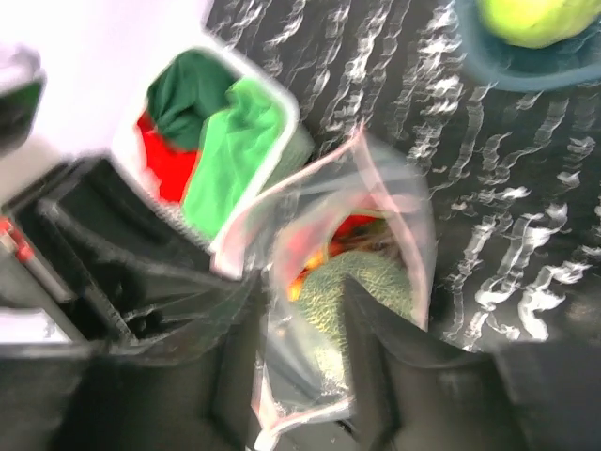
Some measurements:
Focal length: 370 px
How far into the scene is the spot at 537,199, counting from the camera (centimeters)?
36.1
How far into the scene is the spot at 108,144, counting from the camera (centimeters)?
73.7
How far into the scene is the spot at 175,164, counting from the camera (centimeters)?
57.8
